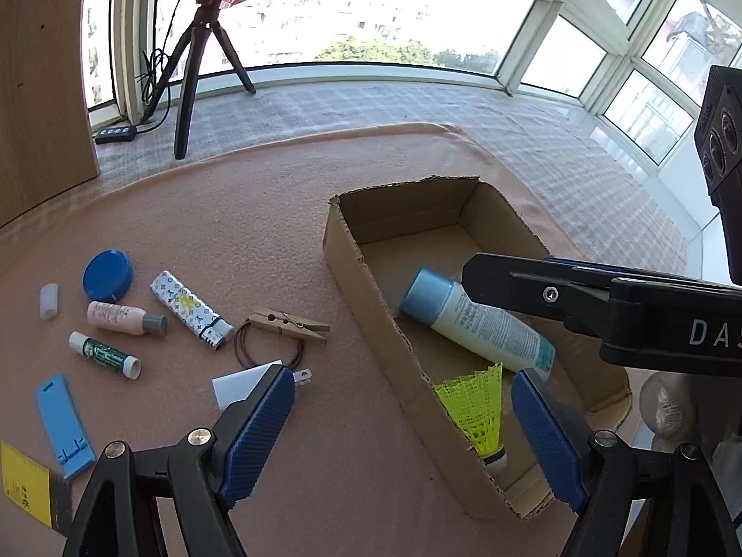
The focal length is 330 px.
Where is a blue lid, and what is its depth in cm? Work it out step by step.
Position in the image: (426, 296)
Edge pixels: (414, 318), (439, 274)
Size in pixels = √((439 - 414)² + (318 - 274)²) = 51 px
Actual size ≈ 4.0 cm
Depth = focal length · actual size / size in pixels = 330 · 4.0 / 51 = 25.9 cm
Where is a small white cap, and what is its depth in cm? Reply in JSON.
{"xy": [132, 364], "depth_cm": 16.4}
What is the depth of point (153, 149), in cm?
29.6
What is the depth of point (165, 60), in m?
0.268
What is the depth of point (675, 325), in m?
0.055
